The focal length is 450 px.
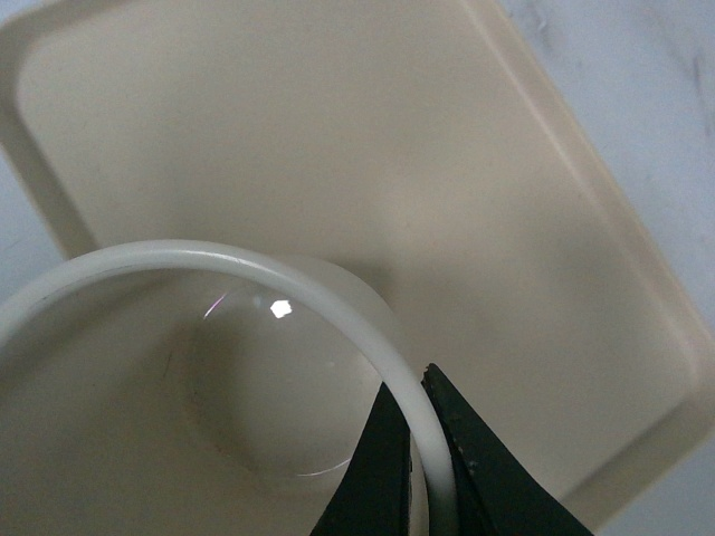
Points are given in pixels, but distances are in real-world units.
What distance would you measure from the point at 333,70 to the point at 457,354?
5.56 inches

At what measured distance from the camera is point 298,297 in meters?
0.075

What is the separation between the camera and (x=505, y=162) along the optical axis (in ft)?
0.692

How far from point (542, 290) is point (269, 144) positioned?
5.53 inches

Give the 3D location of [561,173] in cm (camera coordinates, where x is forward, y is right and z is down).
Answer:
(21.4, 9.8, -4.8)

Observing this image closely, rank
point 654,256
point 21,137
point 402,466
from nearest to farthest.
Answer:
point 402,466, point 21,137, point 654,256

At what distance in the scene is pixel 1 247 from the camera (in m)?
0.175

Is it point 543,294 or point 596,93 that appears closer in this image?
point 543,294

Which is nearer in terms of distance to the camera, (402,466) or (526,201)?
(402,466)

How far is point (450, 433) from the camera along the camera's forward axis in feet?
0.248

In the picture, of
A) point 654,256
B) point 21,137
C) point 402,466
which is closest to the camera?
point 402,466

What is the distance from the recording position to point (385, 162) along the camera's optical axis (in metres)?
0.202

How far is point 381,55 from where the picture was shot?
0.210m

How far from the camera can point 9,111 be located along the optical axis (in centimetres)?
18.2

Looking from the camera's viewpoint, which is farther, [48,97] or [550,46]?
[550,46]

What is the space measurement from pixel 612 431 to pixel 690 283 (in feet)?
0.279

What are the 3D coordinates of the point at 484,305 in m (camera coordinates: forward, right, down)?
(0.200, 0.057, 0.014)

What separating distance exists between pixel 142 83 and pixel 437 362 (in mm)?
177

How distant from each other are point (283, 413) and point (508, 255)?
0.402 feet

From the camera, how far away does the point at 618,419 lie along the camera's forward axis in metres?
0.203

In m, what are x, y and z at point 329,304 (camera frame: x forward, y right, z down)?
(0.075, -0.005, 0.005)

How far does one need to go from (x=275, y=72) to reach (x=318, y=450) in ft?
0.532

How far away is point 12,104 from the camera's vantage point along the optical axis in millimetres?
183
